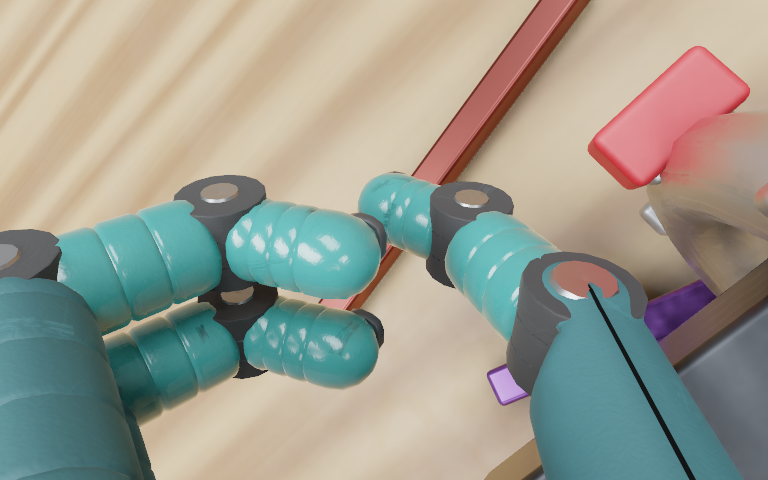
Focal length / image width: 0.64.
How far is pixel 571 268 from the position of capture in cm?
8.5

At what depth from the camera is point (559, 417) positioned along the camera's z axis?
0.218 feet

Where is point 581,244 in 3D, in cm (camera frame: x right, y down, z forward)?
(7.2, 0.2, 18.2)

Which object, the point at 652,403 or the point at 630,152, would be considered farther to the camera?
the point at 630,152

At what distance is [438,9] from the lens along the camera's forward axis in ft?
0.71

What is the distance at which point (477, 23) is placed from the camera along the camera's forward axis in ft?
0.69

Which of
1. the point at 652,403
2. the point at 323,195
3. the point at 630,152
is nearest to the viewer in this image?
the point at 652,403

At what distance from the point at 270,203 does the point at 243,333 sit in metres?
0.03

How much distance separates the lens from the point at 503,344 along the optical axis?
18.9 centimetres

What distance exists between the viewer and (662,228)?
0.13 m

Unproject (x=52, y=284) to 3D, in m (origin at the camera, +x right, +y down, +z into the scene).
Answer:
(-0.045, 0.006, 0.068)

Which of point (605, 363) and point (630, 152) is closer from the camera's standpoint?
point (605, 363)

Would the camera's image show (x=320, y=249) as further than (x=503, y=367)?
No

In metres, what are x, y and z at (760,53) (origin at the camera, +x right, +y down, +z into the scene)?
(0.126, -0.062, 0.166)

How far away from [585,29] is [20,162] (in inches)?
13.81

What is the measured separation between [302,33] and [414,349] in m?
0.16

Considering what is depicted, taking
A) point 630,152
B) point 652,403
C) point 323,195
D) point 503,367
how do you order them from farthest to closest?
1. point 323,195
2. point 503,367
3. point 630,152
4. point 652,403

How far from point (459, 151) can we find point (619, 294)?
0.12m

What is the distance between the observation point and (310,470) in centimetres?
21.6

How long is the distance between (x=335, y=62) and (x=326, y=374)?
0.18 metres

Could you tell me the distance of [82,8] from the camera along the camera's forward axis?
325 mm

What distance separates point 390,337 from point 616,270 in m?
0.13

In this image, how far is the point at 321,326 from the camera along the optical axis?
0.10 meters
